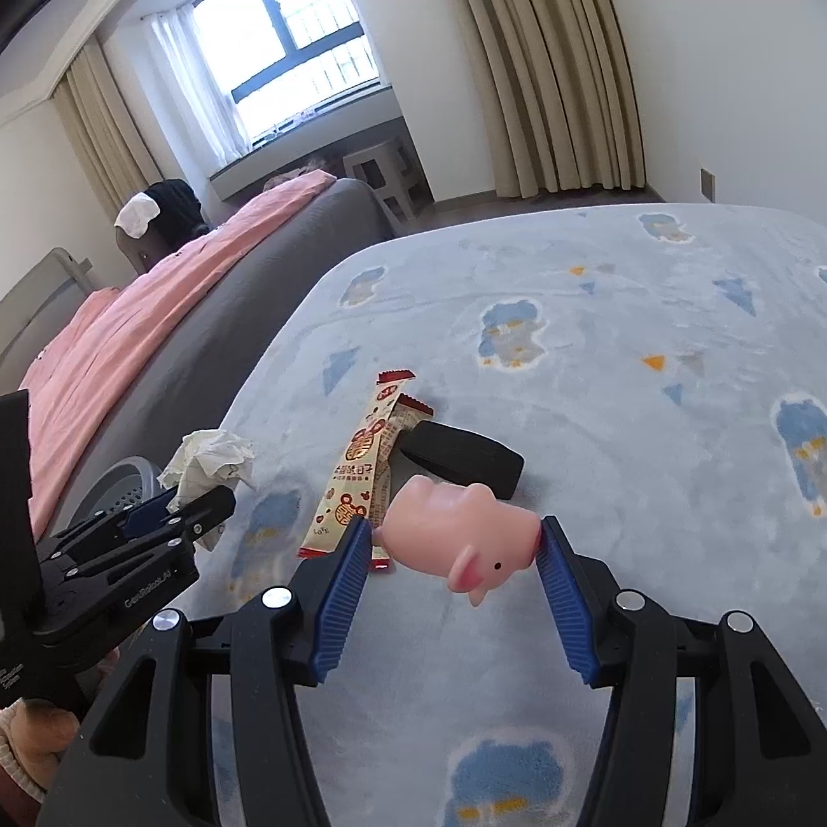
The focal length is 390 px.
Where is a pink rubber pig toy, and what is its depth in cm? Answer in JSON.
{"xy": [444, 529], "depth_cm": 10.2}
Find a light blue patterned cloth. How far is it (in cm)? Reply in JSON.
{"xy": [731, 415], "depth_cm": 18.4}
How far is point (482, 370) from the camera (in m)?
0.265
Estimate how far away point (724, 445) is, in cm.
17.4
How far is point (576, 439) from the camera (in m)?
0.208
